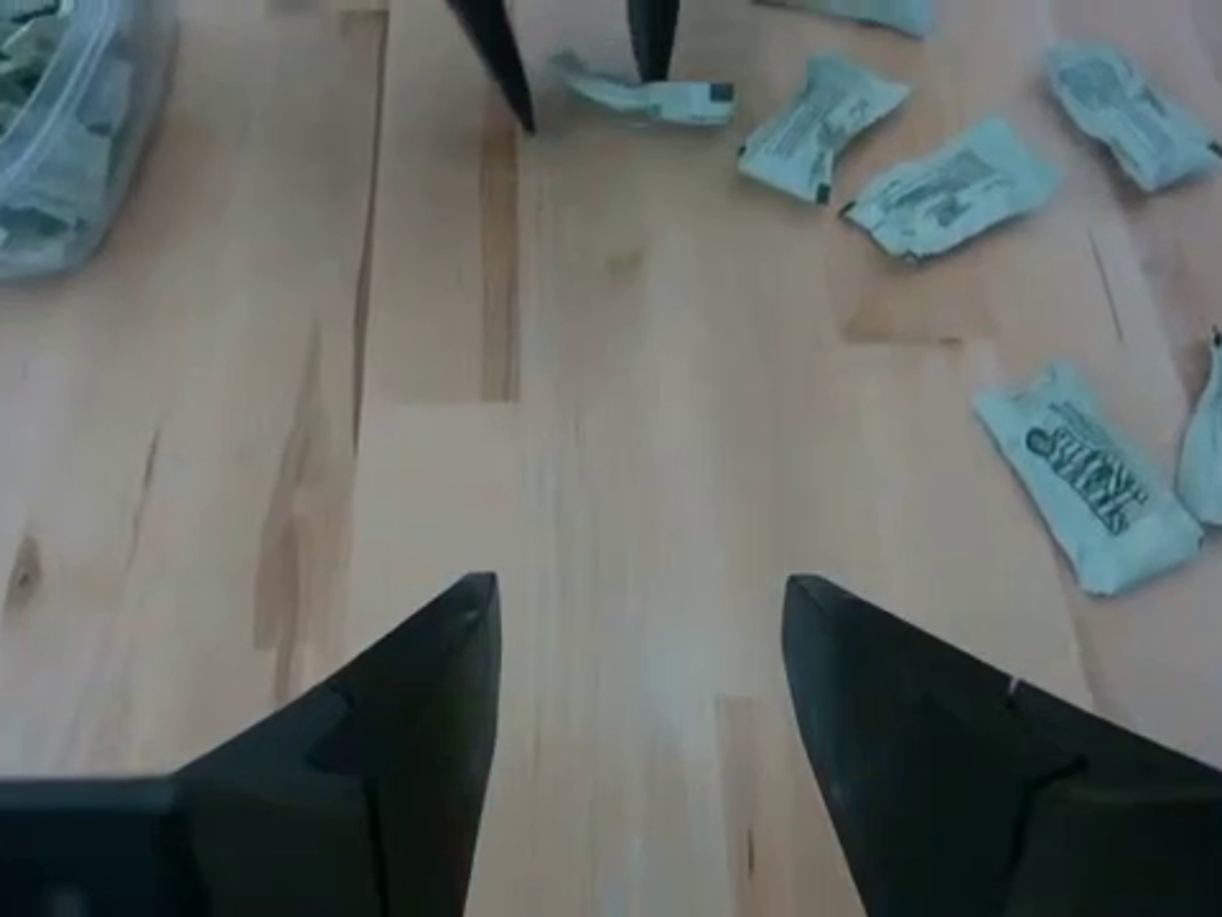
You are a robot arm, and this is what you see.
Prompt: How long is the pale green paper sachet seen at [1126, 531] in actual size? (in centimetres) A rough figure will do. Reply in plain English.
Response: The span of the pale green paper sachet seen at [1126, 531] along its longest direction is 6 centimetres.

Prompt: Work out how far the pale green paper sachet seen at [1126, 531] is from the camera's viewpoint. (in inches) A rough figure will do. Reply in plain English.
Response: The pale green paper sachet seen at [1126, 531] sits 8 inches from the camera.

